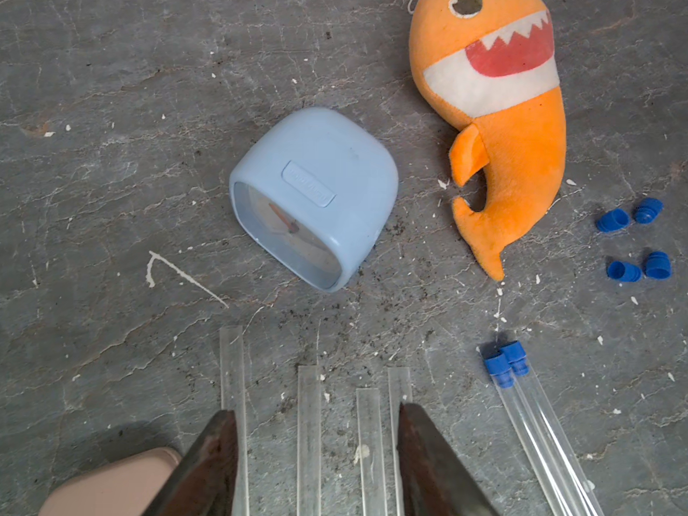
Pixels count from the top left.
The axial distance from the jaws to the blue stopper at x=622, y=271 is 7.3 inches.
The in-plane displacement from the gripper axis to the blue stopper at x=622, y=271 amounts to 9.8 inches right and 3.0 inches down.
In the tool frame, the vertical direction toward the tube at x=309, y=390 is down.
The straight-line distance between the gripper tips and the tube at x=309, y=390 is 6.1 inches.
